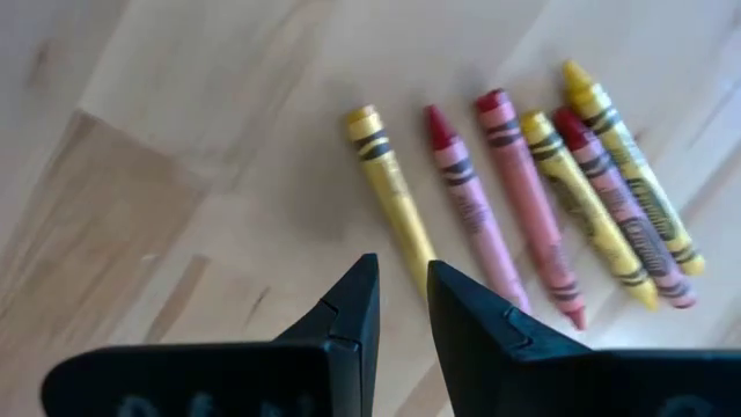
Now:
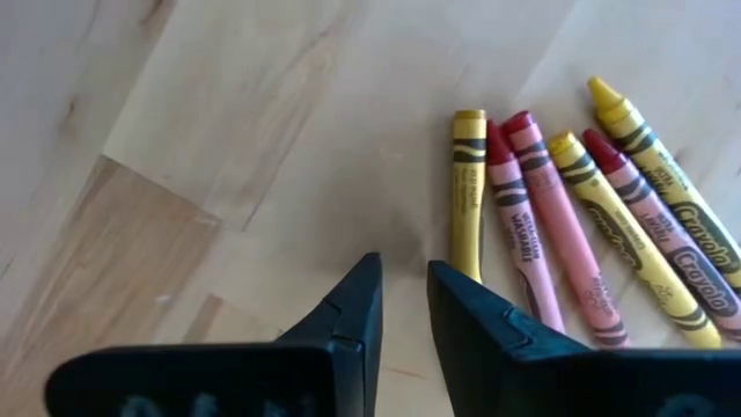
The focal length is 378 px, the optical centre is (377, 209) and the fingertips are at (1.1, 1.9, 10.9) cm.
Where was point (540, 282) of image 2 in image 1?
[492, 249]
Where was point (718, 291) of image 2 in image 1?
[658, 255]
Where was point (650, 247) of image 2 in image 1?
[604, 216]
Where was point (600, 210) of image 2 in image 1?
[562, 184]
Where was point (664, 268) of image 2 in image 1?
[614, 234]
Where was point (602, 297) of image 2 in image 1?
[559, 261]
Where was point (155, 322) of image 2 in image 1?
[141, 280]
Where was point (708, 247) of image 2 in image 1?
[653, 217]
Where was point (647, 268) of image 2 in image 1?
[600, 234]
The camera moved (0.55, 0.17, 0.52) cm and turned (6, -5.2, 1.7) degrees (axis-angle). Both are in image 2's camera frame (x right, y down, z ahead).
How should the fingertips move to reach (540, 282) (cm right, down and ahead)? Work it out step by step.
In image 1: (492, 249)
Lens distortion: small
Without the rotation = (492, 249) rotated by (-6, 5.2, -1.7) degrees = (535, 288)
Shift in y = 288 - 282 = 6 px, too small to triangulate
Depth ≈ 10.8 cm
Right of the camera = (x - centre x) * depth / focal length = (540 - 377) * 10.8 / 378 = 4.7 cm
Down from the camera = (y - centre y) * depth / focal length = (282 - 209) * 10.8 / 378 = 2.1 cm
Offset = (right, down, depth) - fingertips = (4.7, 2.1, 10.8) - (1.1, 1.9, 10.9) = (3.6, 0.2, -0.1) cm
Between the fingers? maybe
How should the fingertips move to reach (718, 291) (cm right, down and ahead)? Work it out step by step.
In image 1: (658, 255)
Lens distortion: small
Without the rotation = (658, 255) rotated by (-6, 5.2, -1.7) degrees = (723, 291)
Shift in x = 723 - 718 = 5 px, too small to triangulate
Depth ≈ 11.2 cm
Right of the camera = (x - centre x) * depth / focal length = (718 - 377) * 11.2 / 378 = 10.1 cm
Down from the camera = (y - centre y) * depth / focal length = (291 - 209) * 11.2 / 378 = 2.4 cm
Offset = (right, down, depth) - fingertips = (10.1, 2.4, 11.2) - (1.1, 1.9, 10.9) = (9.0, 0.5, 0.3) cm
Between the fingers? no
